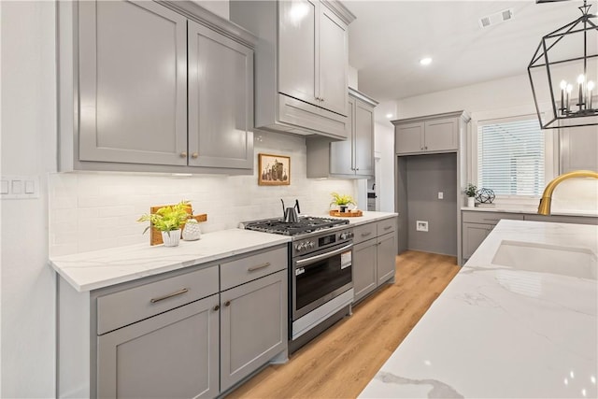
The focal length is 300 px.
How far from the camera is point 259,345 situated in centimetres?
196

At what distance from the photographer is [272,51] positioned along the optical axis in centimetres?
230

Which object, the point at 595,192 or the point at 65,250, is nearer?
the point at 65,250

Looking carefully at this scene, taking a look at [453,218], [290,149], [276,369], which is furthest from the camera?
[453,218]

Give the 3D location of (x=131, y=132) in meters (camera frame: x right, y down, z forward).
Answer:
(-0.91, -0.36, 1.63)

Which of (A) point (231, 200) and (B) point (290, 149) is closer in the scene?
(A) point (231, 200)

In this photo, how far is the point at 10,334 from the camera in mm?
1503

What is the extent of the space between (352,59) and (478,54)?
1655 millimetres

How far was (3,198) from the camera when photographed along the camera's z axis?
1.49 m

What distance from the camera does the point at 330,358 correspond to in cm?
227

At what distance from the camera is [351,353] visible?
2332 mm

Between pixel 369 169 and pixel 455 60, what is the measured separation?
6.39 ft

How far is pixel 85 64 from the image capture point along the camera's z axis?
1.45m

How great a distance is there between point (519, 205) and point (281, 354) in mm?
4399

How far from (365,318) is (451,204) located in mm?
3232

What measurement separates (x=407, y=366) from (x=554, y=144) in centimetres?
529

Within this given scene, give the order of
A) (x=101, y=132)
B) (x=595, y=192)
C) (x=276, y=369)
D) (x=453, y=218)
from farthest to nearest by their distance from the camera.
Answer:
(x=453, y=218)
(x=595, y=192)
(x=276, y=369)
(x=101, y=132)

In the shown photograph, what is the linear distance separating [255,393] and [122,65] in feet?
6.73

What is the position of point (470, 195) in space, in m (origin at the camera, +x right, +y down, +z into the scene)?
(2.75, -0.06, 4.81)

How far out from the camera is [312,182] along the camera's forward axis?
11.5 feet

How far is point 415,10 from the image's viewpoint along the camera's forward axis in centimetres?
301

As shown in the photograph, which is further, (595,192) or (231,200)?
(595,192)

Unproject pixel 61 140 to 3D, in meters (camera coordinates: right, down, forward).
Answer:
(-1.22, -0.30, 1.54)
